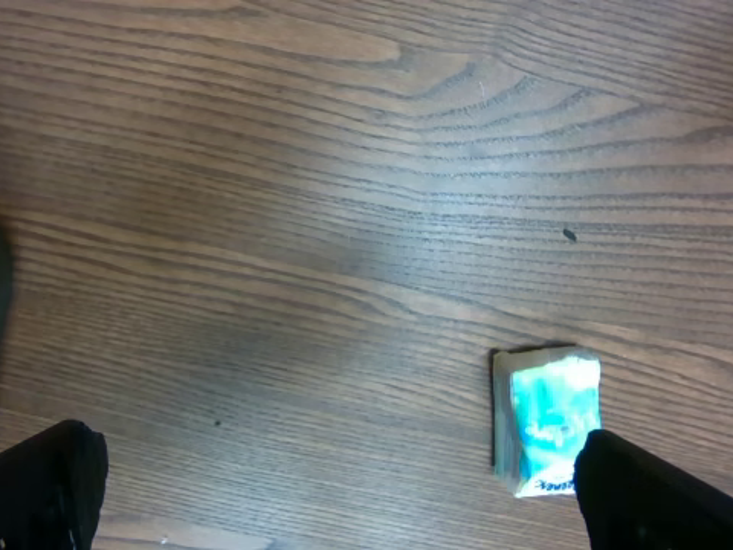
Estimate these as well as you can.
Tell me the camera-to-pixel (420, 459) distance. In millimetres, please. 286 mm
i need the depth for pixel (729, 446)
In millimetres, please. 301 mm
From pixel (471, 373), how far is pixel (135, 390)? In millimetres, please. 187 mm
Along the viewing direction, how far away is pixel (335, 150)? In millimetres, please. 257 mm
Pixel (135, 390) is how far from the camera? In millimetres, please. 266 mm
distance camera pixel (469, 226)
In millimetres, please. 269 mm
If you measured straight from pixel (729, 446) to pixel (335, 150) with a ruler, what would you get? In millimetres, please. 287 mm
